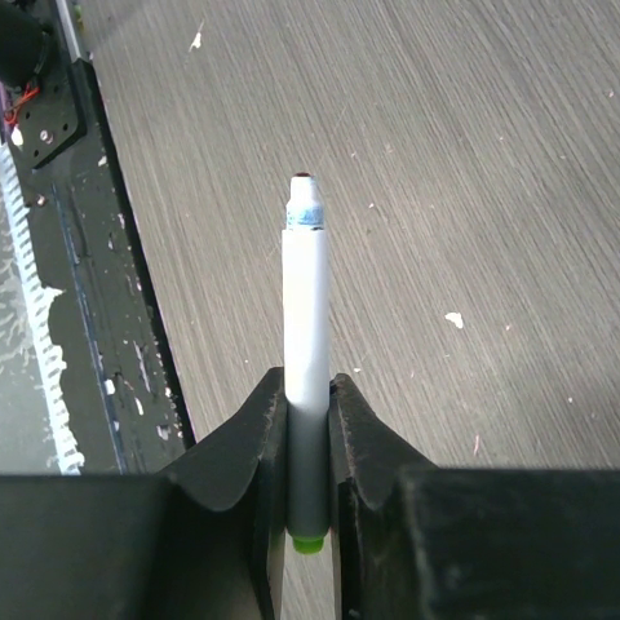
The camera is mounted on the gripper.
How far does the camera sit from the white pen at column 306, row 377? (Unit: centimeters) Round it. Roughly 11 cm.
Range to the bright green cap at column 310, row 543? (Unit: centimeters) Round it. It's 12 cm away.
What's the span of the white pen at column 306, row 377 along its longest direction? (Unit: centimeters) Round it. 8 cm or so.
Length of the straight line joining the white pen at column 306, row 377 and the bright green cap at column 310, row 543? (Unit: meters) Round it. Around 0.03 m.
